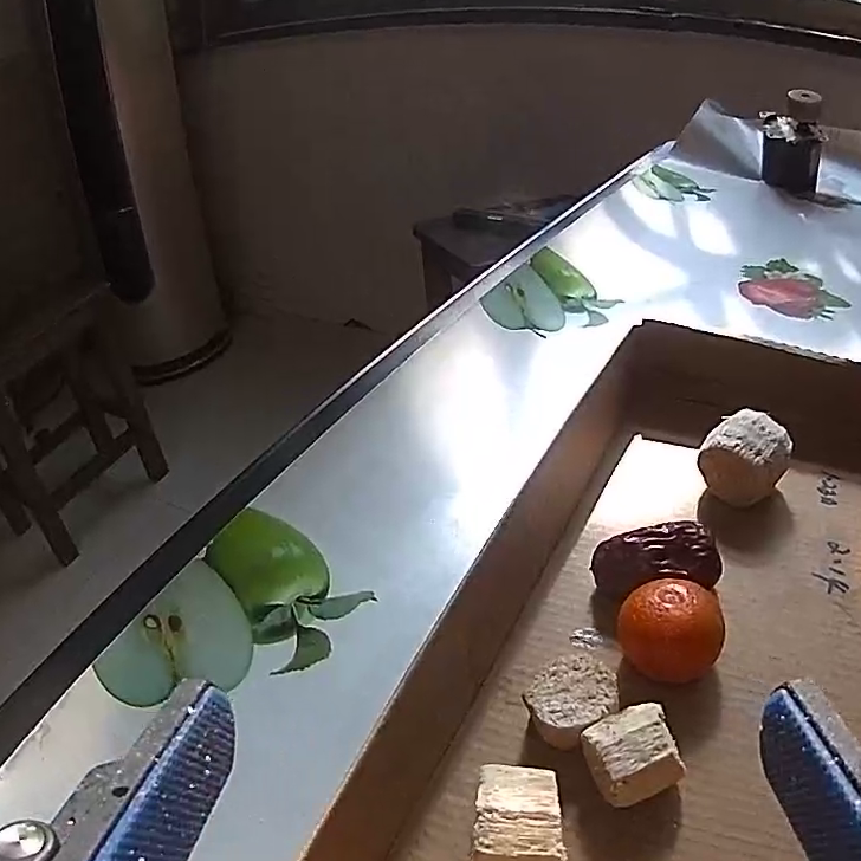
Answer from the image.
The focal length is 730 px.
To grasp the orange at pixel (668, 623), what opening width is needed? Answer in a sentence.

To fit around the orange at pixel (668, 623), the fingers should spread 33 mm.

depth check: the pale round chunk at pixel (748, 452) vs the wooden stool at pixel (58, 345), which is farther
Answer in a sentence.

Comparing how far the pale round chunk at pixel (748, 452) and the wooden stool at pixel (58, 345) are from the camera, the farther is the wooden stool.

Camera distance of the orange at pixel (668, 623)? Answer in a sentence.

The orange at pixel (668, 623) has a depth from the camera of 210 mm.

